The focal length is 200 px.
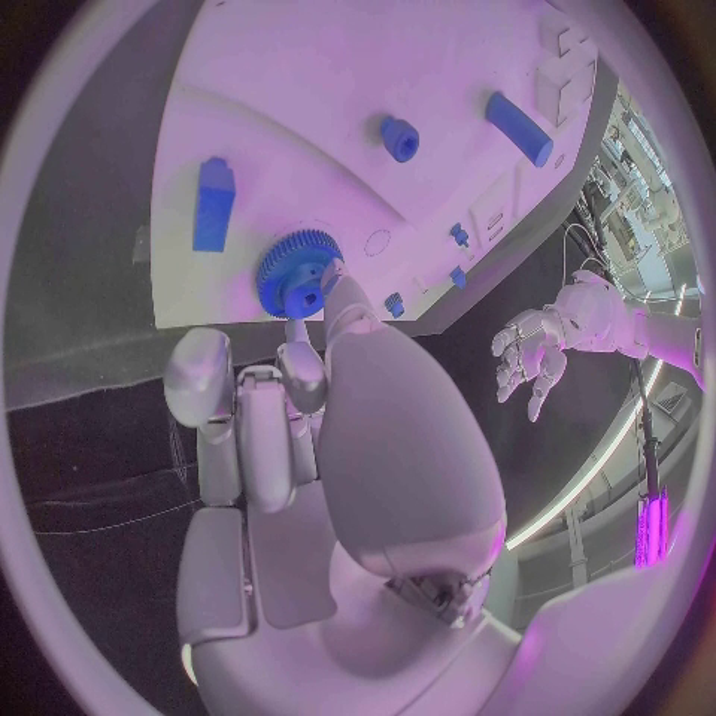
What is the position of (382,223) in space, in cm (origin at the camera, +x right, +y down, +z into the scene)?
(2.2, -7.8, 13.3)

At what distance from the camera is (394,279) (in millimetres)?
212

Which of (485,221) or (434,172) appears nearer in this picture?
(434,172)

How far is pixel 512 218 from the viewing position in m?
0.21

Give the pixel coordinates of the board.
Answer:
(297, 106)

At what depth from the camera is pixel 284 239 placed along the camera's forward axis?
0.10 metres

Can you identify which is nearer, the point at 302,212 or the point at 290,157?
the point at 290,157

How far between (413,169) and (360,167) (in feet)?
0.11

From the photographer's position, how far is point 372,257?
160mm

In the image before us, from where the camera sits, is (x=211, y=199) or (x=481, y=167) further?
(x=481, y=167)

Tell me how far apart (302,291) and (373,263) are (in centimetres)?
7.9

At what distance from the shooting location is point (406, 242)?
16.6cm

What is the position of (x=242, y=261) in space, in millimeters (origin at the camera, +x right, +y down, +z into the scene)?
(-63, -44, 102)

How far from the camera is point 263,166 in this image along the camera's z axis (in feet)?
0.22

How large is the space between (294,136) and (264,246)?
5.3 cm

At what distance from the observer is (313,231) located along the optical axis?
0.360 ft

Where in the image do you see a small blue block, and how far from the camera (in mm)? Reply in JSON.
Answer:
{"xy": [214, 205], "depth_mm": 49}

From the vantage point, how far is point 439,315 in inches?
18.72

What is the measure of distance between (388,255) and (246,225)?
121 mm
